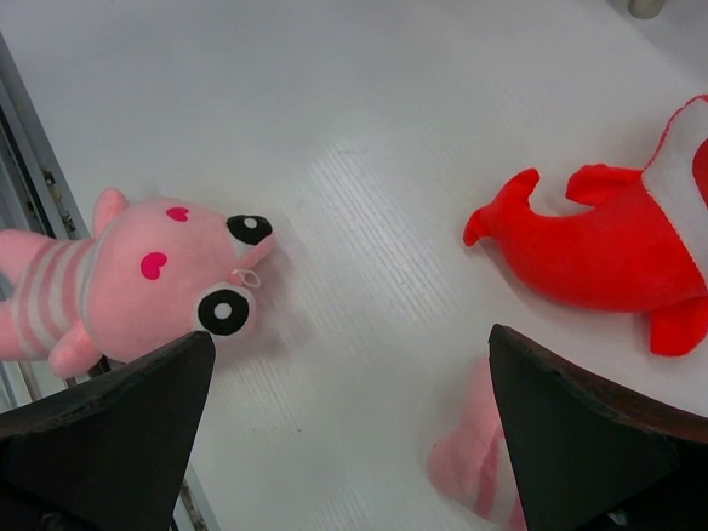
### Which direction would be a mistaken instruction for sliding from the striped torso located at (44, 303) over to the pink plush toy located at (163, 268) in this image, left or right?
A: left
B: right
A

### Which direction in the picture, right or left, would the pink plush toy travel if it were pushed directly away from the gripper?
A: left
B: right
A

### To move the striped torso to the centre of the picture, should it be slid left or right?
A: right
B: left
A

